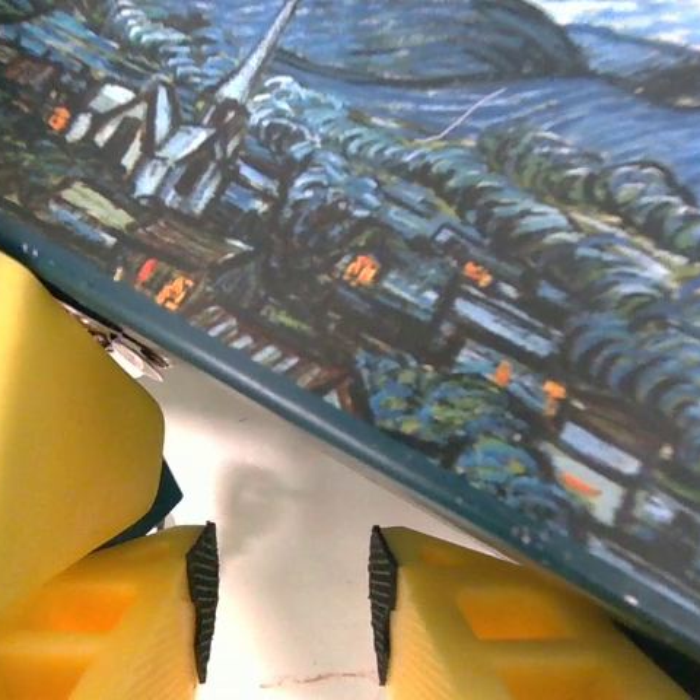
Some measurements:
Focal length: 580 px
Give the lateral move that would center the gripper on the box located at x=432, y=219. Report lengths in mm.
right by 15 millimetres

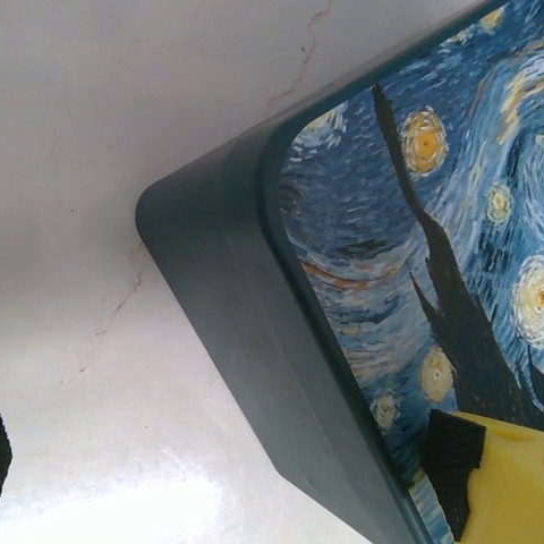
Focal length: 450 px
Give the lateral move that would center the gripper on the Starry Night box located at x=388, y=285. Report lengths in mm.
right by 32 millimetres

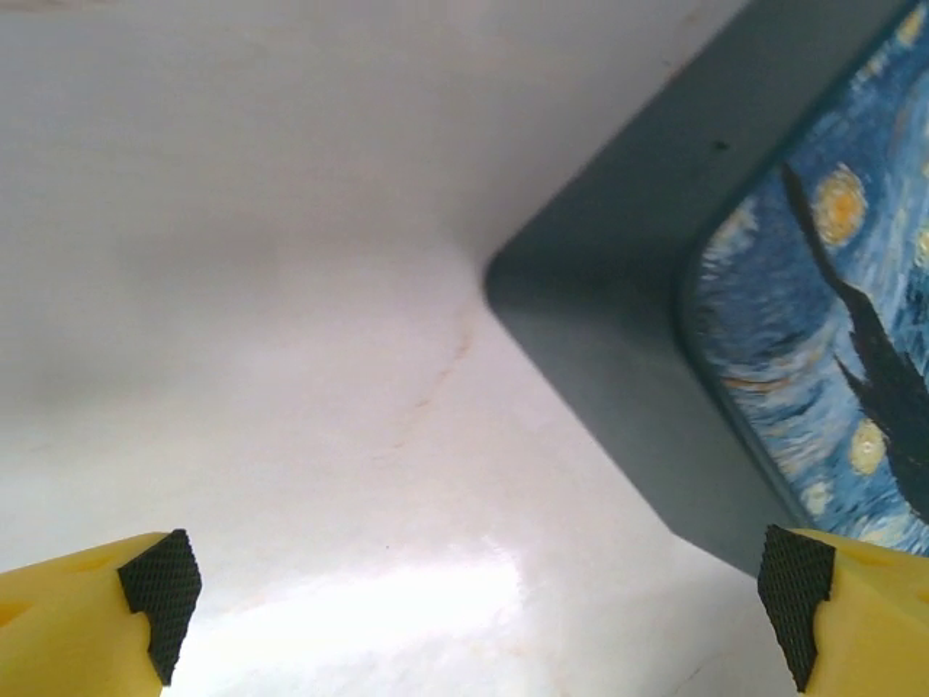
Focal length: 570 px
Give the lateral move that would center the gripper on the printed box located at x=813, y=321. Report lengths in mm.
right by 58 millimetres

